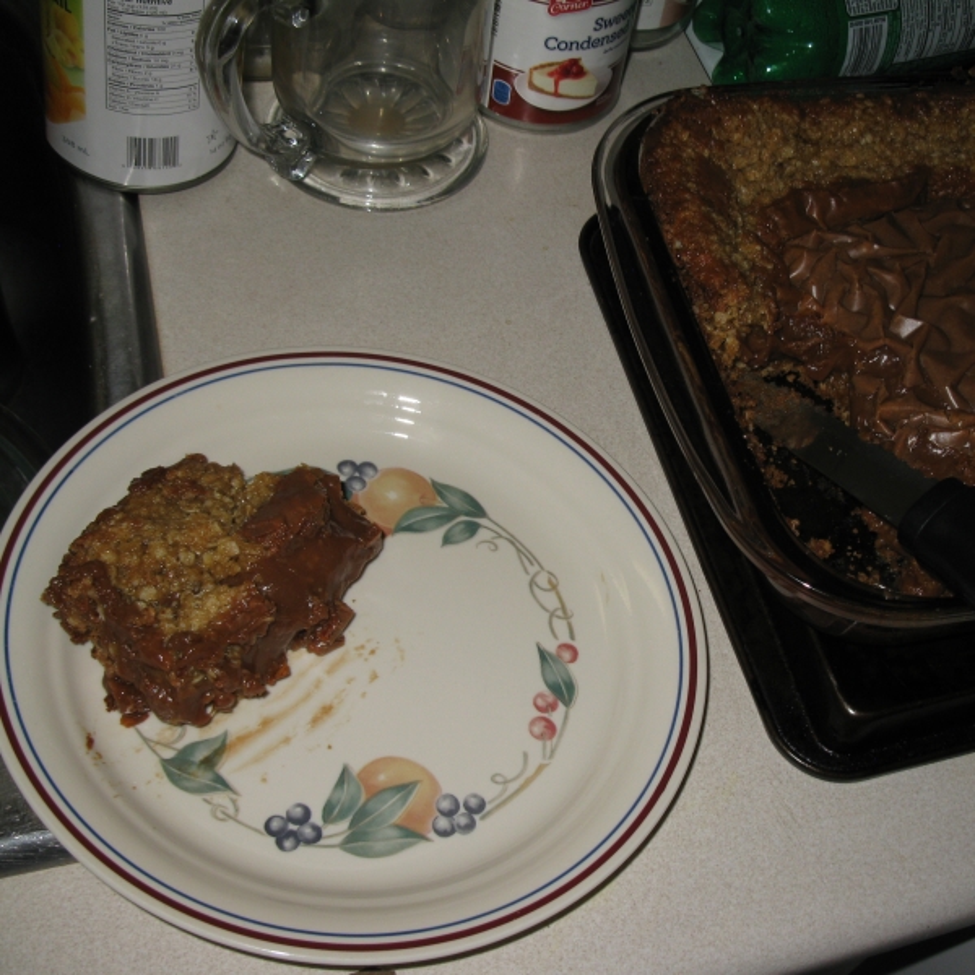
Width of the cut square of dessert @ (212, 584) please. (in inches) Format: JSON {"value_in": 3.3}
